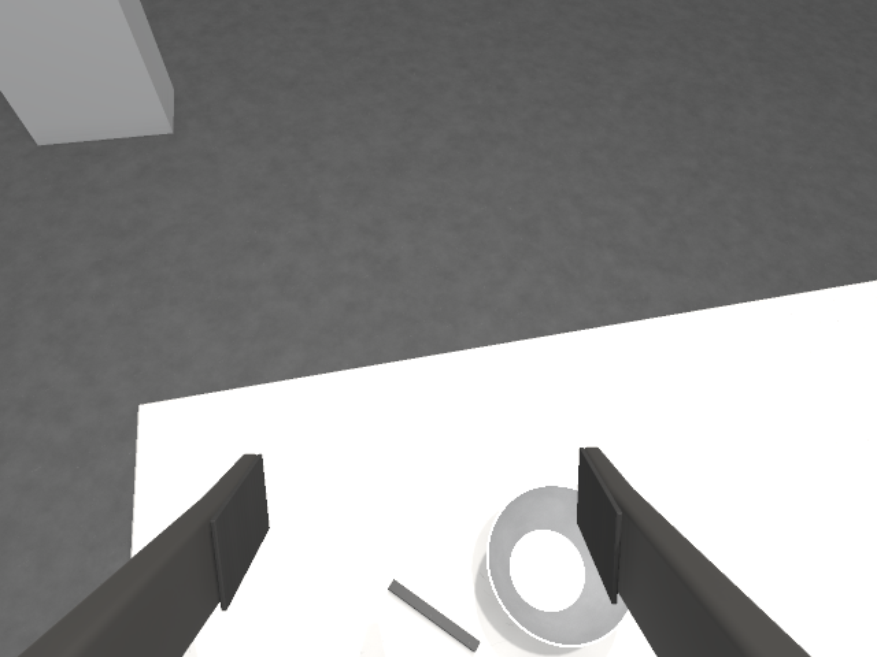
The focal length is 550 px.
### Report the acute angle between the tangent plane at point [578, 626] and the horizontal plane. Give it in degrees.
Approximately 60°

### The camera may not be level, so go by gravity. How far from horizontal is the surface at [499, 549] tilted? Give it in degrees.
Approximately 60°

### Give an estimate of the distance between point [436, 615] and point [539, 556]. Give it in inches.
Approximately 4 inches

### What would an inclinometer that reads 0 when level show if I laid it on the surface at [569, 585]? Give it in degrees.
Approximately 0°

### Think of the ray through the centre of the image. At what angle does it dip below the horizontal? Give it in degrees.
Approximately 58°

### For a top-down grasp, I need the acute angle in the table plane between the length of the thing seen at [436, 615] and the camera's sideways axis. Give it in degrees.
Approximately 33°

